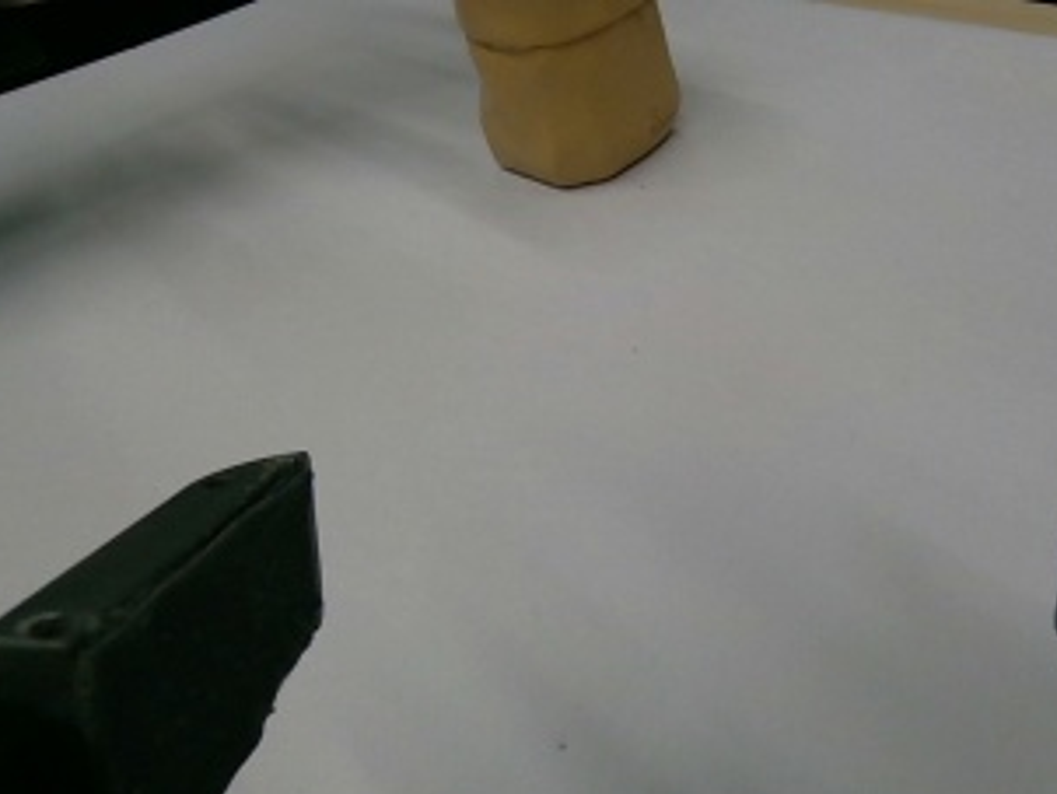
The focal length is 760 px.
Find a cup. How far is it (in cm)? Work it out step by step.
Location: (572, 85)
Endpoints: (481, 94), (677, 94)
Size in pixels = 677 - 481 = 196 px
Actual size ≈ 8.0 cm
Distance from the camera = focal length * actual size / size in pixels = 760 * 8.0 / 196 = 31.0 cm
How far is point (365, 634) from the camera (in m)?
0.18
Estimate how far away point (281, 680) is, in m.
0.08
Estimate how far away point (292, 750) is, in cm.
16.6
